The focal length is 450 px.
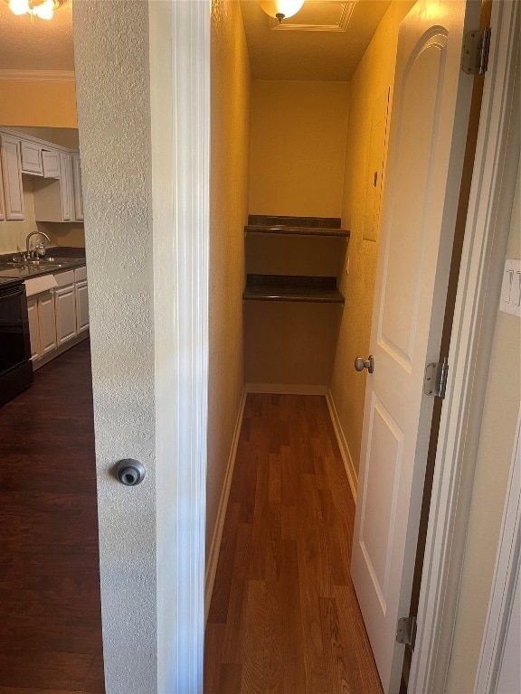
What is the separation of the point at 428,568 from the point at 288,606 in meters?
0.77

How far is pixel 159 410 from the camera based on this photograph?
86cm

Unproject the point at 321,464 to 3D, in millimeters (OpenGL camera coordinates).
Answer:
(391, -757, -2914)

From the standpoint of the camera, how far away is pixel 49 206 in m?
5.59

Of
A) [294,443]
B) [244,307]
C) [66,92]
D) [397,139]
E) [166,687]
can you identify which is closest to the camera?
[166,687]

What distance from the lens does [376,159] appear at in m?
2.41

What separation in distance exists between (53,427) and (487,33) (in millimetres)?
3303

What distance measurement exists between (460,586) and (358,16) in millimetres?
2593

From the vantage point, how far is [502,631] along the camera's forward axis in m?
0.90

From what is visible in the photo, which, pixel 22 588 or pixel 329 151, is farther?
pixel 329 151

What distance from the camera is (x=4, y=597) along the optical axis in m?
1.78

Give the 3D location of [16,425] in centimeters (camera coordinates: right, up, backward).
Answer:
(-178, -57, -332)

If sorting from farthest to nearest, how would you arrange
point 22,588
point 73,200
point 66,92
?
point 73,200, point 66,92, point 22,588

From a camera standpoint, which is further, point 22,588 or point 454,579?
point 22,588

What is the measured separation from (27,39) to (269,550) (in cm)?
411

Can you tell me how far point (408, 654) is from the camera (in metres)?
1.55

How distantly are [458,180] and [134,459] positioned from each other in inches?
38.1

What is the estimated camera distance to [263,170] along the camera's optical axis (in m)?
3.70

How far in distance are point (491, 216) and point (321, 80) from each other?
10.1ft

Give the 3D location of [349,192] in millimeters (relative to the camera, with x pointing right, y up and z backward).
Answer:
(656, 1136, -3348)

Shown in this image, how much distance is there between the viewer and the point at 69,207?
228 inches

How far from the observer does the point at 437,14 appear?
1.19 metres

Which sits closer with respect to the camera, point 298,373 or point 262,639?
point 262,639
